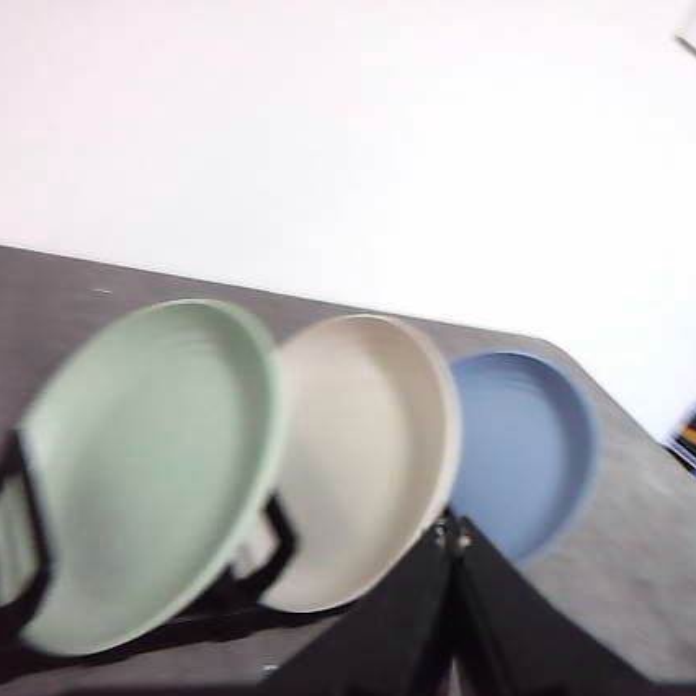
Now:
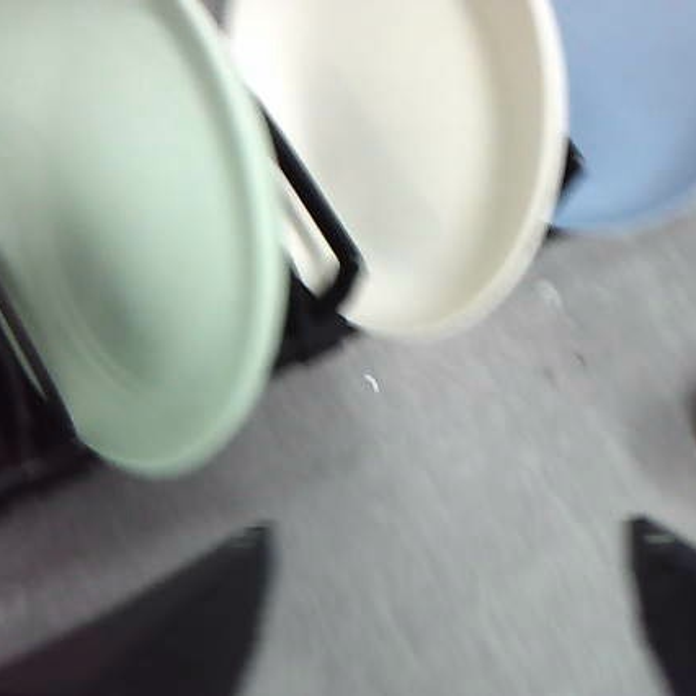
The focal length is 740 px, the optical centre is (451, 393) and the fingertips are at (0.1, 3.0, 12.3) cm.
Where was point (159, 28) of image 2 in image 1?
[221, 364]
